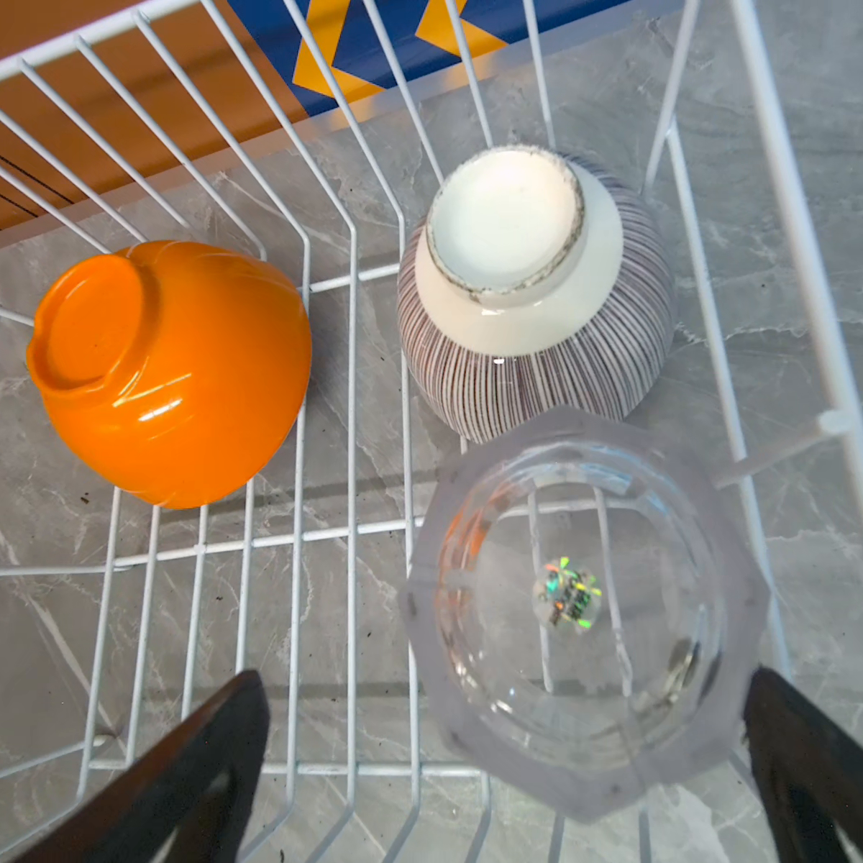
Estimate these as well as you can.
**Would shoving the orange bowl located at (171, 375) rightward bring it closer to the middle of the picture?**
Yes

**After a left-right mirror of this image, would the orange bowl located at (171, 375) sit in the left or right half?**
Right

